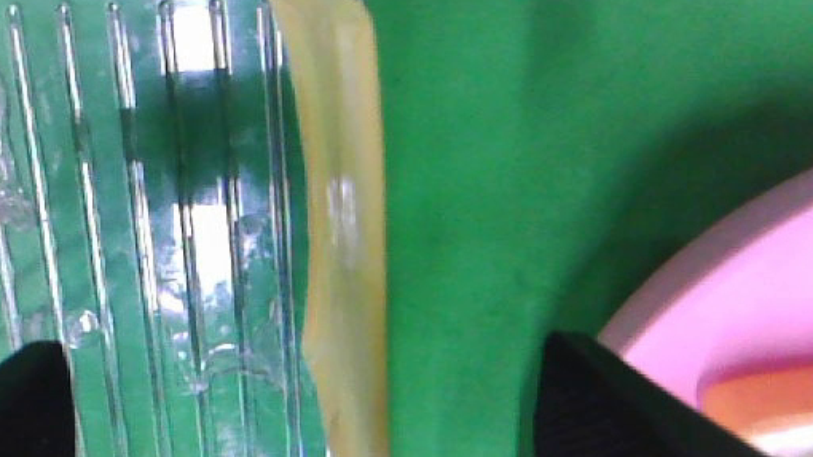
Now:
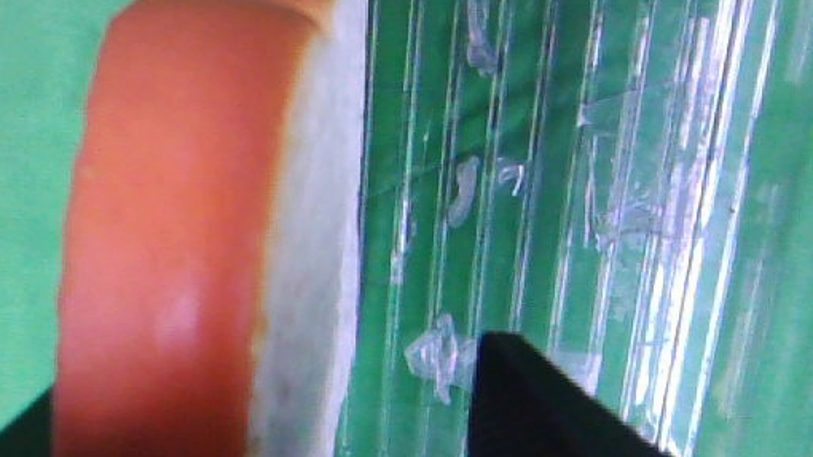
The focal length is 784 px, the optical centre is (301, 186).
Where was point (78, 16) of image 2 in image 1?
out of view
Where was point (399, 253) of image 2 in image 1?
out of view
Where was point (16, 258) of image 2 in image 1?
out of view
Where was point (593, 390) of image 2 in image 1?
out of view
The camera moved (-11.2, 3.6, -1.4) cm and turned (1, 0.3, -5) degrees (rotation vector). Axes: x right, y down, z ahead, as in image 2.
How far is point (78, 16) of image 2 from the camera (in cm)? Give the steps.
In image 1: out of view, so can't triangulate
Estimated depth ≈ 19.9 cm
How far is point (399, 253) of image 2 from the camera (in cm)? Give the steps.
In image 1: out of view, so can't triangulate
Estimated depth ≈ 21.3 cm
